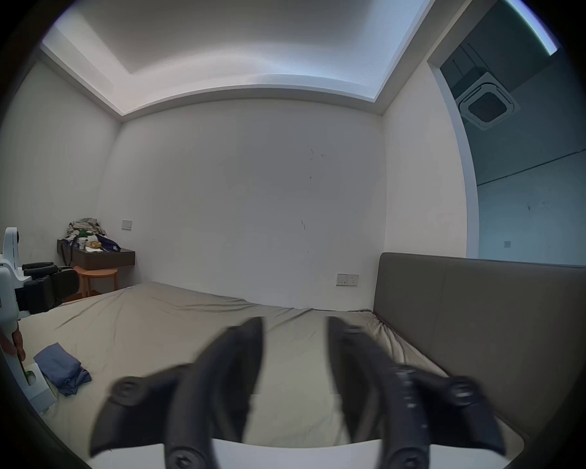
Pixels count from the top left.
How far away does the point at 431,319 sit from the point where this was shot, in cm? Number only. 64.2
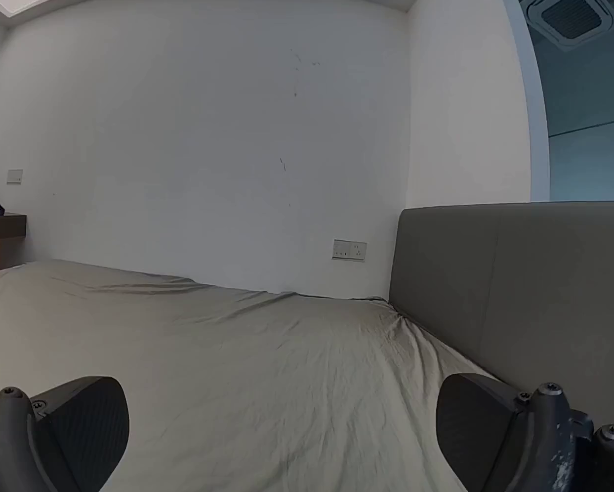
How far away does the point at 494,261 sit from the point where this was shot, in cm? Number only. 71.7
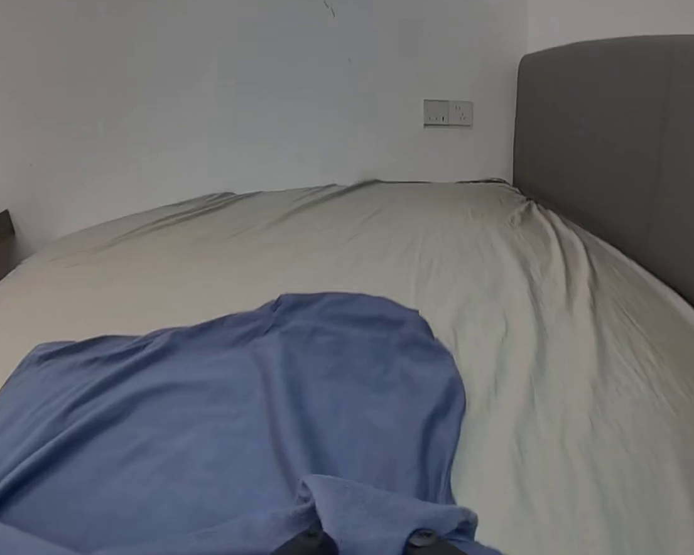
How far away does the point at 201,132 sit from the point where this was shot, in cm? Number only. 121.3
